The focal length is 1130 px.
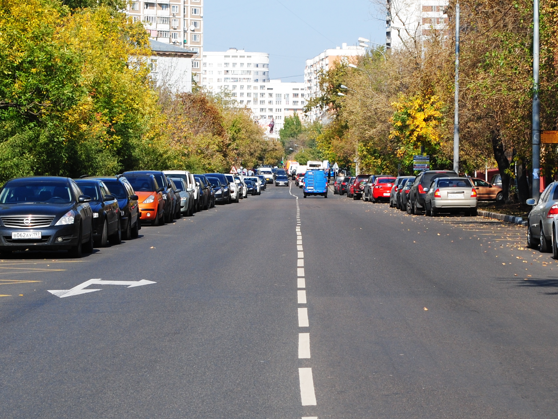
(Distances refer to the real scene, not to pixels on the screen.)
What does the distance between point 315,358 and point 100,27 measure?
43.3 meters

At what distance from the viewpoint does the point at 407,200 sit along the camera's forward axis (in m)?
53.0

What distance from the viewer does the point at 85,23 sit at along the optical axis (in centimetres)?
4844

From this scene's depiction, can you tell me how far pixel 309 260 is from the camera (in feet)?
71.4

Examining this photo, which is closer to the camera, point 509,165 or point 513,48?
point 513,48

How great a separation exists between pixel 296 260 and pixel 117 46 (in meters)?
32.8

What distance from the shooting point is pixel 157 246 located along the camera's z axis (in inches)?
1037

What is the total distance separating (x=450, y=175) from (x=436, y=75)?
14.0m

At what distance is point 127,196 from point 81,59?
28.3 ft

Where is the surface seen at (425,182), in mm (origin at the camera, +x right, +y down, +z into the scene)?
(6339, -1188, 48888)

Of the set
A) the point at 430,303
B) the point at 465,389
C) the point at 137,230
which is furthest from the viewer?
the point at 137,230

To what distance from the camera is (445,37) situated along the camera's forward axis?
5839 cm

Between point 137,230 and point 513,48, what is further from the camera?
point 513,48

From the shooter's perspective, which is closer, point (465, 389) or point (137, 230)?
point (465, 389)

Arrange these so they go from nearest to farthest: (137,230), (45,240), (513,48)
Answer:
1. (45,240)
2. (137,230)
3. (513,48)

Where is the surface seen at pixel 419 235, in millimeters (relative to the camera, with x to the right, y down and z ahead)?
(3899, 714, 31366)

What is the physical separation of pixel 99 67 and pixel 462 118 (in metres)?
19.4

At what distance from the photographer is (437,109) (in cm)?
6865

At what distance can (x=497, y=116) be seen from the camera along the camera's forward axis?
136 feet

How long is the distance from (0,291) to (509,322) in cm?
738

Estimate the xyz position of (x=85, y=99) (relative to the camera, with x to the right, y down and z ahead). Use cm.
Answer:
(-632, -357, 3705)

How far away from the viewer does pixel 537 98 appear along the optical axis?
35.4 metres

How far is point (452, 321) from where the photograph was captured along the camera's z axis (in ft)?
41.7
